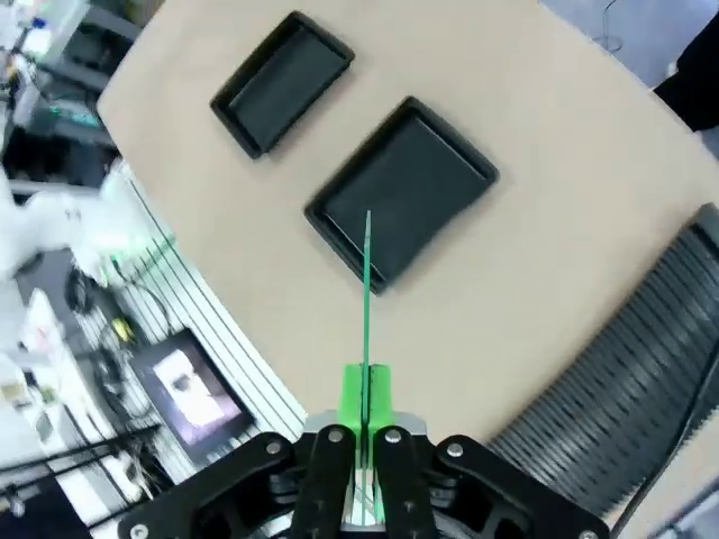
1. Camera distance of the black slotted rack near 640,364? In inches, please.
~13.7 in
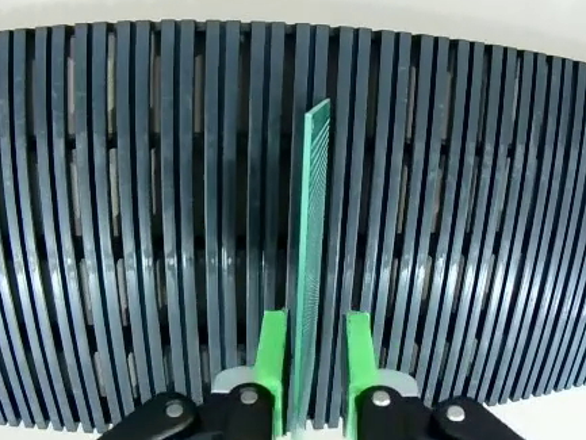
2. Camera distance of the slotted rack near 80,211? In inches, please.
~6.8 in
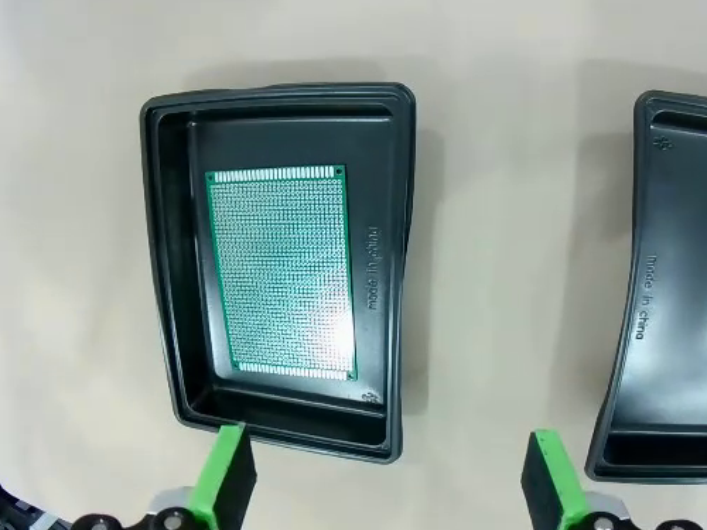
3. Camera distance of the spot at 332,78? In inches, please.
~9.4 in
